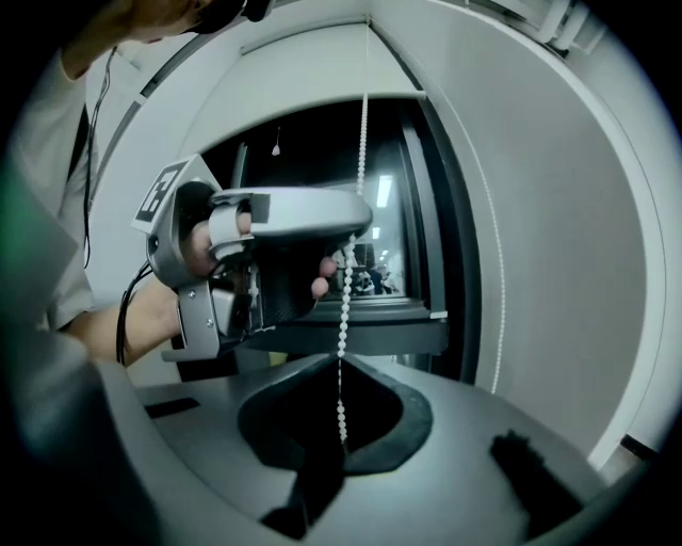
range to point 400,322:
11.2 in
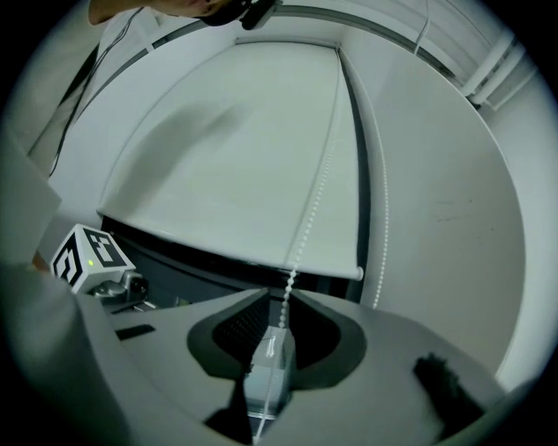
range to point 303,134:
10.6 in
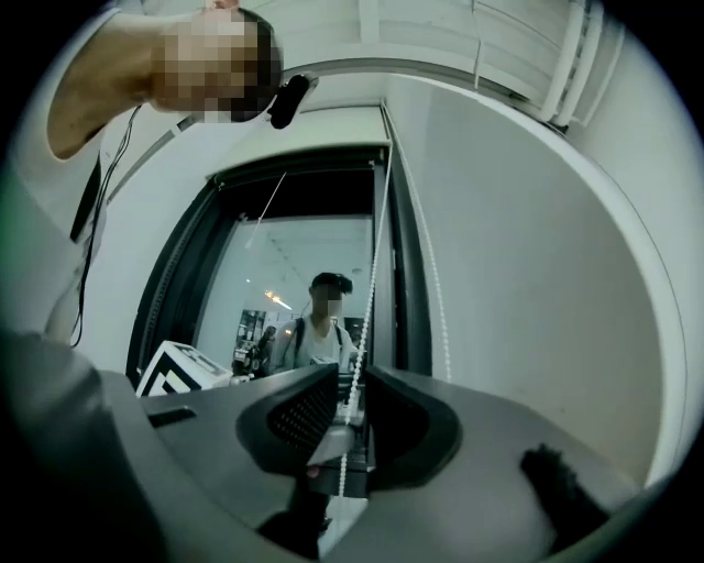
range to point 486,165:
3.7 in
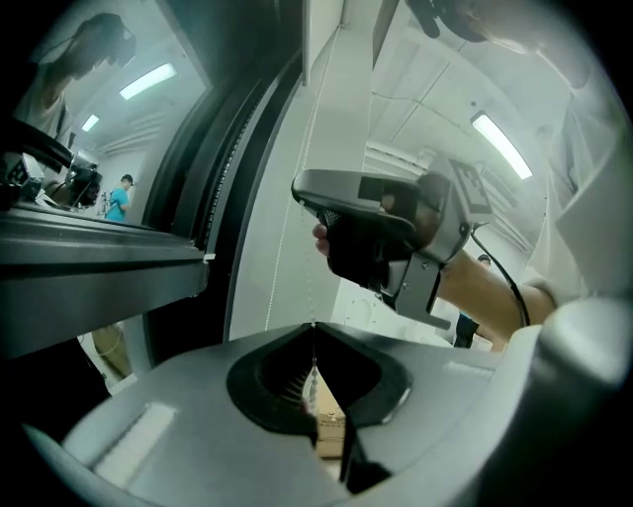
range to point 432,256:
3.6 in
